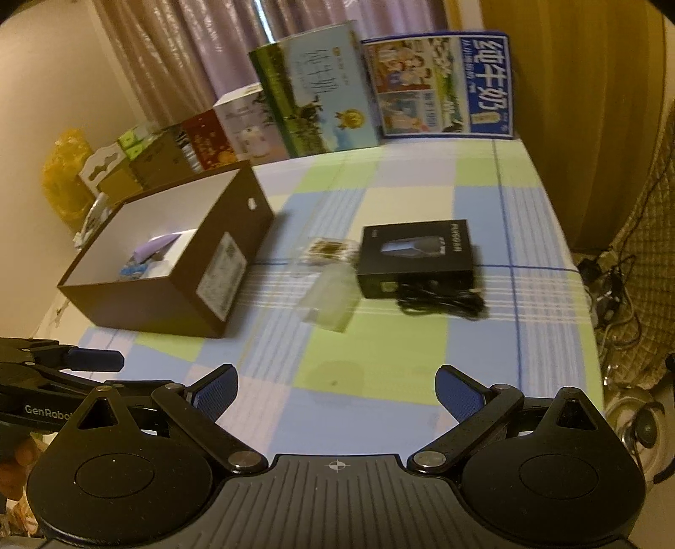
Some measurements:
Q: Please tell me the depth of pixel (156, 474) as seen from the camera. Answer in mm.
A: 46
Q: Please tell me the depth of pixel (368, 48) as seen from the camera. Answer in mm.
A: 461
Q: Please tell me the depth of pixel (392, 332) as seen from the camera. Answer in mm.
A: 322
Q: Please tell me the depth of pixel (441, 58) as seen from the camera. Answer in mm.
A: 434
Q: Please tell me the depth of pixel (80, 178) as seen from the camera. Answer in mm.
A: 1103
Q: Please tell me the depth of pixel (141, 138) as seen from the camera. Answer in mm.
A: 1208
